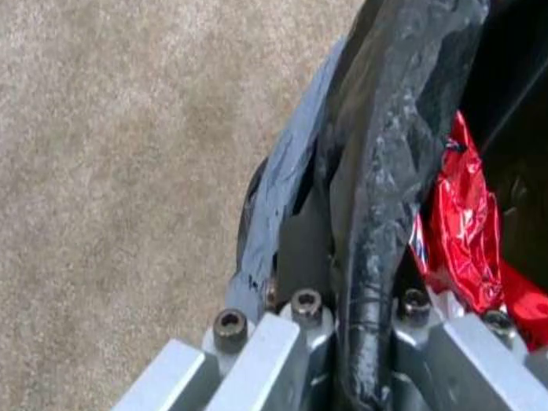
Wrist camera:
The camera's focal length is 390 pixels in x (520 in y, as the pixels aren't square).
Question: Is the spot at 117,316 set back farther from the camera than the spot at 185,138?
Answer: No

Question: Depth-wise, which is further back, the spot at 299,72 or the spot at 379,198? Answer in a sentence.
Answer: The spot at 299,72 is more distant.

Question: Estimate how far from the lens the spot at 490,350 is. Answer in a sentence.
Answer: The spot at 490,350 sits about 7 centimeters away.

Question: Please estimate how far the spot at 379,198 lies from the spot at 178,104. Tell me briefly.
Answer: Straight line: 30 centimeters.

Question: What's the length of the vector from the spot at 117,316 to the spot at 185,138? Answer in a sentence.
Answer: They're about 13 centimeters apart.

